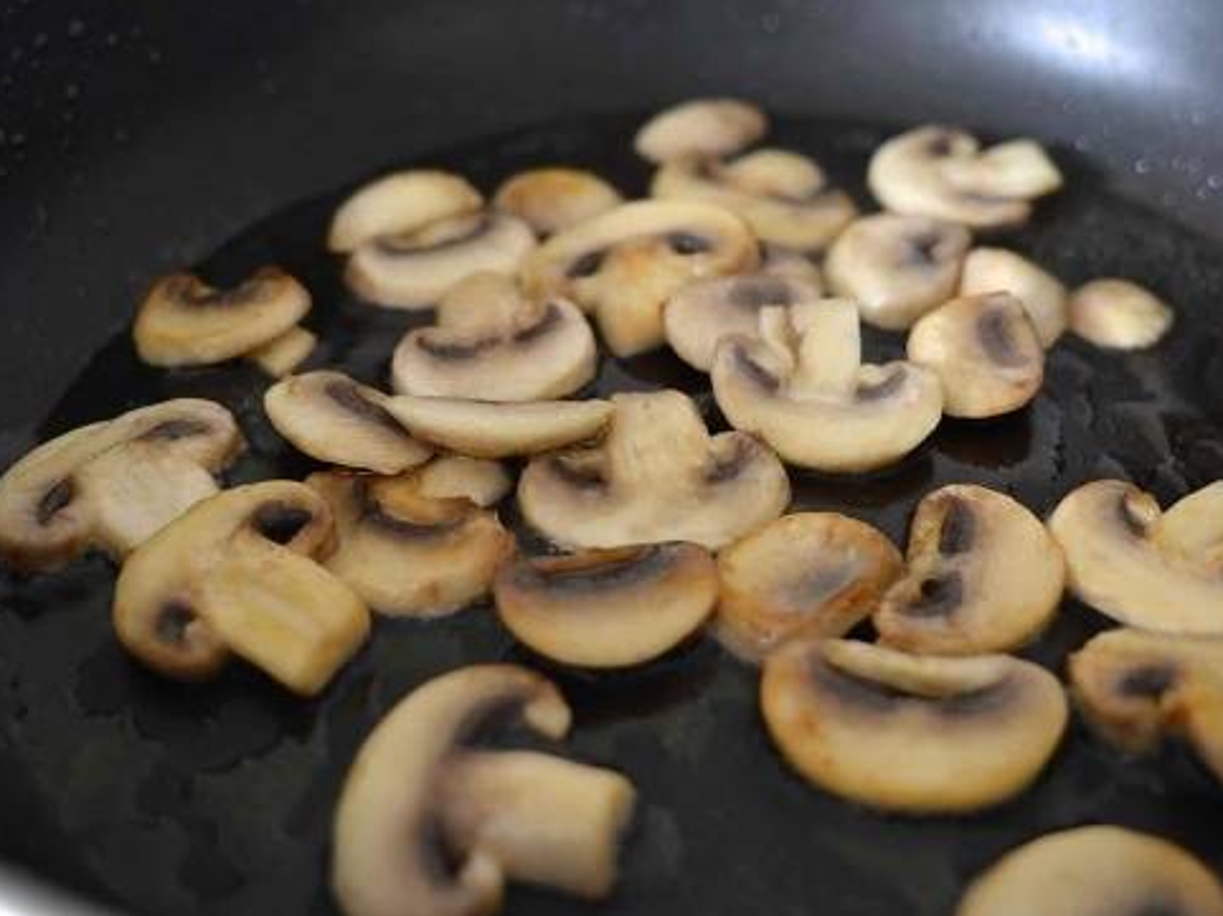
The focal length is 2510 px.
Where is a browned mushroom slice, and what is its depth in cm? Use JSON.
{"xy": [912, 724], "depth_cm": 31.8}
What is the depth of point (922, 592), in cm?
34.4
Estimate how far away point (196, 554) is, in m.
0.34
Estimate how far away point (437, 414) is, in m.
0.36
